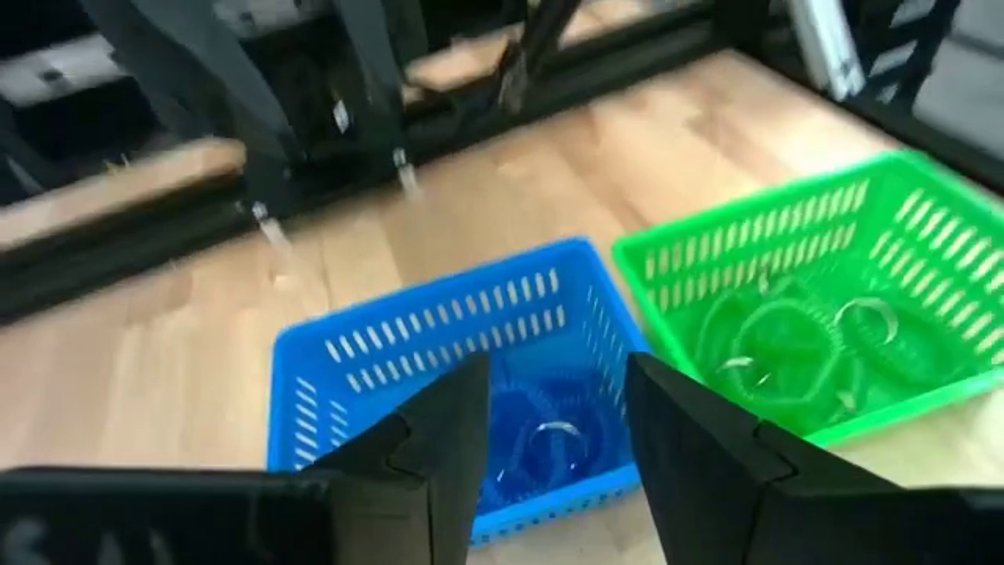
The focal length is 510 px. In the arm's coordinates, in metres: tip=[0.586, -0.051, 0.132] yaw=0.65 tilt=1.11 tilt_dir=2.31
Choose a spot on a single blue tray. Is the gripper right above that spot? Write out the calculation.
Single blue tray: at (424, 328)
Spot straight below the gripper: (582, 502)
Gap right in the picture ≈ -0.068 m
Gap up in the picture ≈ 0.093 m
Picture right, in the arm's axes = (cos(yaw), sin(yaw)) = (cos(0.65), sin(0.65)) = (0.796, 0.605)
Picture up, in the arm's axes = (-sin(yaw), cos(yaw)) = (-0.605, 0.796)
Move = gap right × picture right + gap up × picture up = -0.068 × (0.796, 0.605) + 0.093 × (-0.605, 0.796) = (-0.110, 0.033) m
New position = tip + move = (0.586, -0.051) + (-0.110, 0.033) = (0.476, -0.018) m
Length of the move = √((-0.110)² + 0.033²) = 0.115 m
Lined up (within 0.02 m)? 0.115 ≥ 0.02, so no
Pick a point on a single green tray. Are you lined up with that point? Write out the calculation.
Single green tray: at (753, 236)
Spot straight below the gripper: (582, 502)
Gap right in the picture ≈ 0.095 m
Gap up in the picture ≈ 0.126 m
Picture right, in the arm's axes = (cos(yaw), sin(yaw)) = (cos(0.65), sin(0.65)) = (0.796, 0.605)
Picture up, in the arm's axes = (-sin(yaw), cos(yaw)) = (-0.605, 0.796)
Move = gap right × picture right + gap up × picture up = 0.095 × (0.796, 0.605) + 0.126 × (-0.605, 0.796) = (-0.001, 0.158) m
New position = tip + move = (0.586, -0.051) + (-0.001, 0.158) = (0.585, 0.107) m
Length of the move = √((-0.001)² + 0.158²) = 0.158 m
Lined up (within 0.02 m)? 0.158 ≥ 0.02, so no
